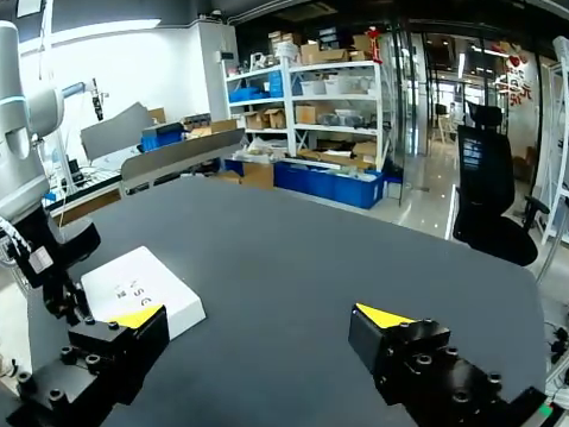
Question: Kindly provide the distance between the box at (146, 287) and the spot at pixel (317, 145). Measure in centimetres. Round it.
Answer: About 333 cm, straight-line.

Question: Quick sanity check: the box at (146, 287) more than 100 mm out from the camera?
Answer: yes

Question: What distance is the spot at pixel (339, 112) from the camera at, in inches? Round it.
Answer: It's 104 in away.

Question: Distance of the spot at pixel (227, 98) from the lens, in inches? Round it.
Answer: The spot at pixel (227, 98) sits about 142 in away.

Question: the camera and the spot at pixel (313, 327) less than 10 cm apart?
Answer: no

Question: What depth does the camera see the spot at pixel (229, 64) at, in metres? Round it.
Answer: 3.47 m, roughly.

